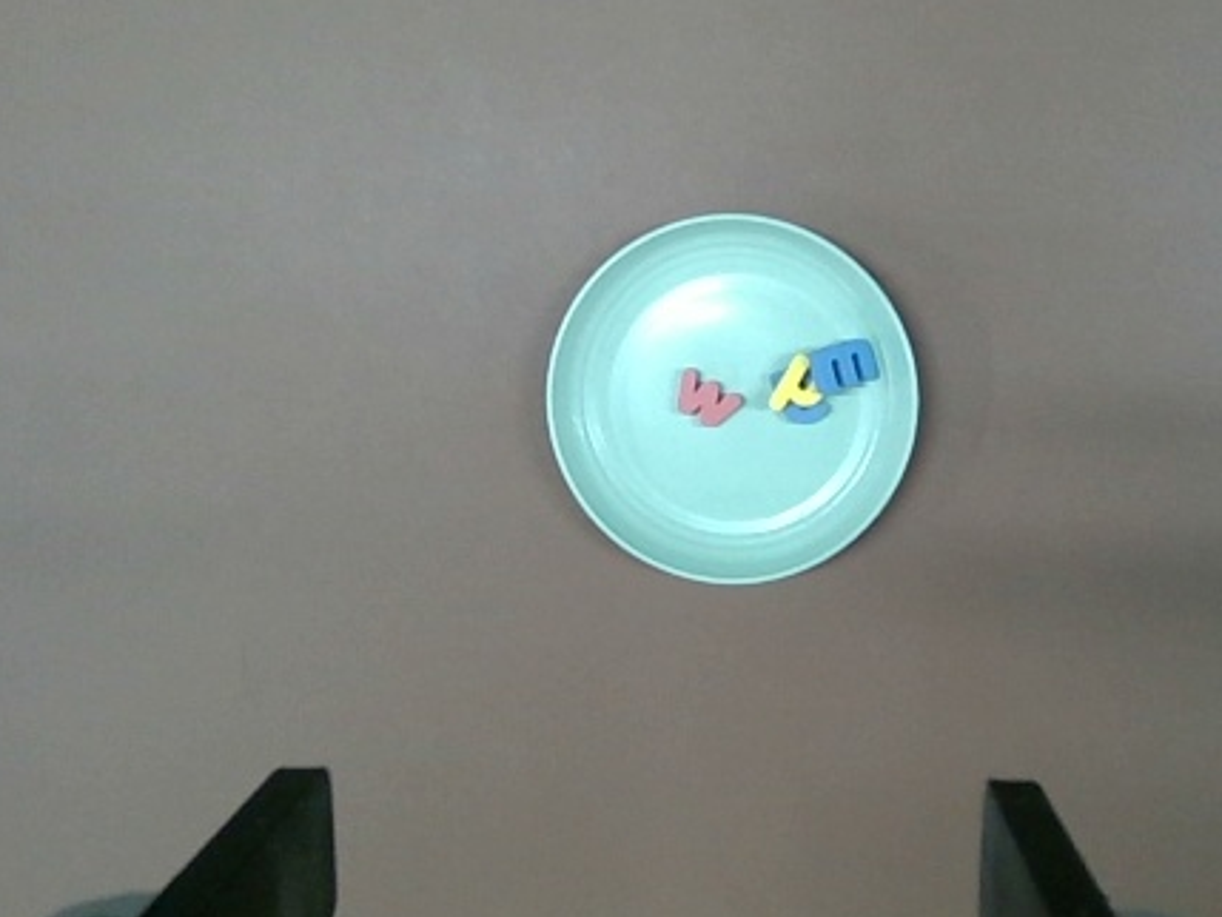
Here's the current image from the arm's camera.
Looking at the picture, what's the actual width of the green plate at [593, 491] (inches)?

Approx. 7.9 inches.

Work out how far the yellow letter at [793, 385] is from the camera's viewpoint. I need it in inches.

Approx. 23.4 inches.

How much distance separates the camera from the green plate at [593, 491] (inches)?

Approx. 24.1 inches.

What's the depth to the blue letter at [853, 368] (inches)?

Approx. 23.3 inches.

